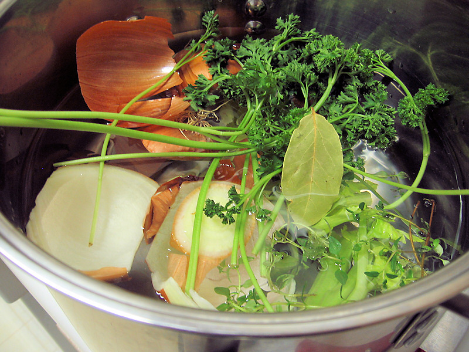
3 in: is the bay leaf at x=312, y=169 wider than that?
No
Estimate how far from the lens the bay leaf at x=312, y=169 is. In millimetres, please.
251 mm
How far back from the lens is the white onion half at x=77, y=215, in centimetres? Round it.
28 cm
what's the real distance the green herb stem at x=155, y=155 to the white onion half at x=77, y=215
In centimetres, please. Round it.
6 cm
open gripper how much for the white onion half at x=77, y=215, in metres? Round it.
0.08 m
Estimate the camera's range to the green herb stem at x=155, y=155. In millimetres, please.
276 mm
